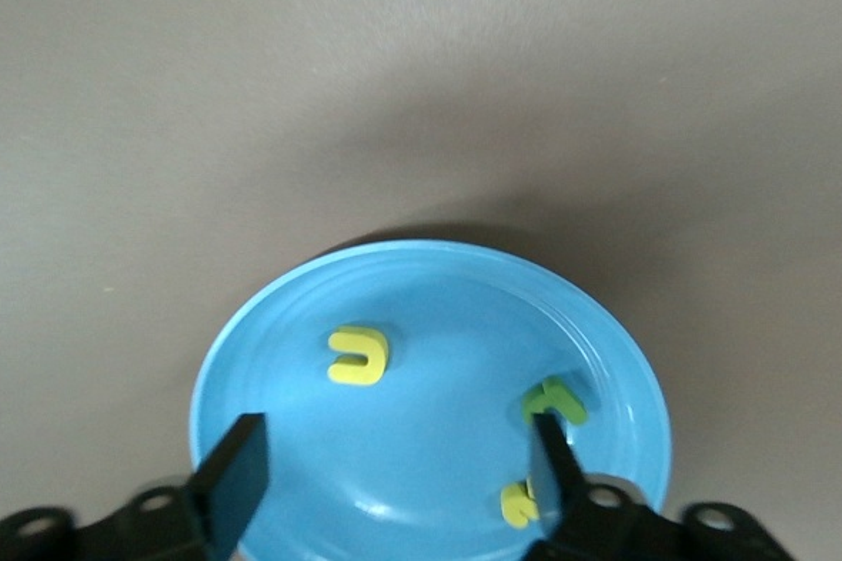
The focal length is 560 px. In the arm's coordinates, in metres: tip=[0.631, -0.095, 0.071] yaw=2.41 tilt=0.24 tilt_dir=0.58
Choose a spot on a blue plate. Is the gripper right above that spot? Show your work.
Blue plate: at (288, 363)
Spot straight below the gripper: (418, 323)
Error right in the image: about -0.056 m
Error up in the image: about -0.020 m
Image right, in the arm's axes = (cos(yaw), sin(yaw)) = (cos(2.41), sin(2.41)) = (-0.744, 0.668)
Image up, in the arm's axes = (-sin(yaw), cos(yaw)) = (-0.668, -0.744)
Move = error right * image right + error up * image up = -0.056 * (-0.744, 0.668) + (-0.020) * (-0.668, -0.744) = (0.055, -0.023) m
Goal = tip + move = (0.631, -0.095) + (0.055, -0.023) = (0.686, -0.118) m
Length of the move = sqrt(0.055^2 + (-0.023)^2) = 0.060 m
Lined up (within 0.02 m)? 0.060 >= 0.02, so no
